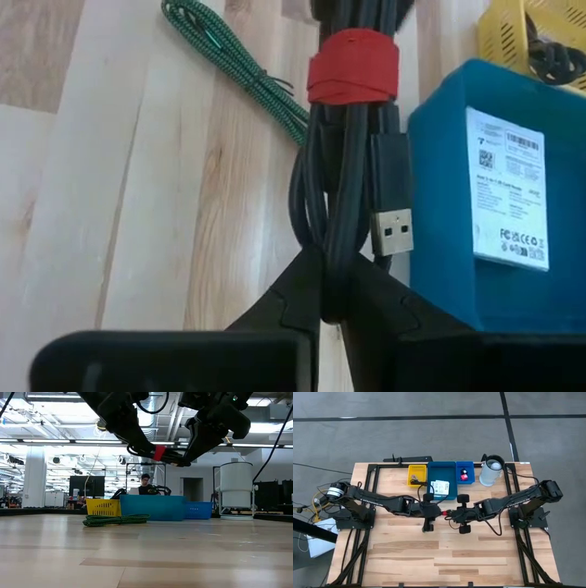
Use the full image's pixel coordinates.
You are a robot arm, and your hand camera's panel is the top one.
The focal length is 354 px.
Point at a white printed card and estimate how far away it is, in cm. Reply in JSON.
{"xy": [504, 186], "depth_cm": 27.3}
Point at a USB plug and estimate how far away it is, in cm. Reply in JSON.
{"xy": [390, 228], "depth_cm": 9.8}
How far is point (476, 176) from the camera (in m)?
0.266
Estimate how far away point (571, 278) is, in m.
0.326
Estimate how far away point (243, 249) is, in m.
0.229
